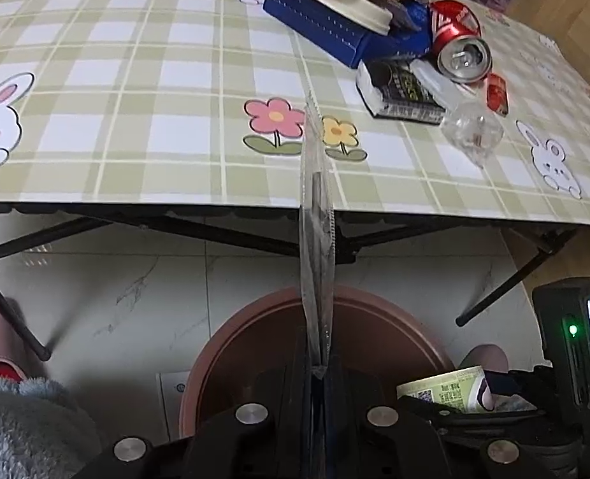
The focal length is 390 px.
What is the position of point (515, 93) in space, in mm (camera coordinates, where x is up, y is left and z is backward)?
(176, -263, -394)

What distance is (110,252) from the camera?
68.6cm

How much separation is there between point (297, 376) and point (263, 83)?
0.219 meters

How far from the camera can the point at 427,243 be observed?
2.924ft

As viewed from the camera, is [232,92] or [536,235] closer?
[232,92]

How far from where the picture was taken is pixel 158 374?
1.945 ft

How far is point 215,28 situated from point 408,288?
0.668 m

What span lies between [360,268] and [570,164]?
513 millimetres

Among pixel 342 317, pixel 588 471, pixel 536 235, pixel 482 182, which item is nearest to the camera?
pixel 588 471

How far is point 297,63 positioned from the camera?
28.6 cm

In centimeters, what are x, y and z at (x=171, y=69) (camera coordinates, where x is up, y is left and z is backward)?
(11.7, 8.6, -24.4)

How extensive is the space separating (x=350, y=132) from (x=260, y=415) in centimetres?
21.0

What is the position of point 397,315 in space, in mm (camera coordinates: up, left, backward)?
(-74, -99, -367)

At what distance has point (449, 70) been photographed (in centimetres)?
33.9

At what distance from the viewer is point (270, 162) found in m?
0.218

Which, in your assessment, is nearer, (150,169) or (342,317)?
(150,169)

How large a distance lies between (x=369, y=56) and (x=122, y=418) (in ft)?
1.972

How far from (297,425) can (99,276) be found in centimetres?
68.0

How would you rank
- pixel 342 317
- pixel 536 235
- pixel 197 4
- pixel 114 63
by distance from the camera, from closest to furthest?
pixel 114 63 → pixel 197 4 → pixel 342 317 → pixel 536 235

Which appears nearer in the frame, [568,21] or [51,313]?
[51,313]

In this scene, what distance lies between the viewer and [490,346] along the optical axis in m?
0.706

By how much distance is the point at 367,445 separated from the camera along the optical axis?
0.239 ft

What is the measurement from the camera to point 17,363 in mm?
468
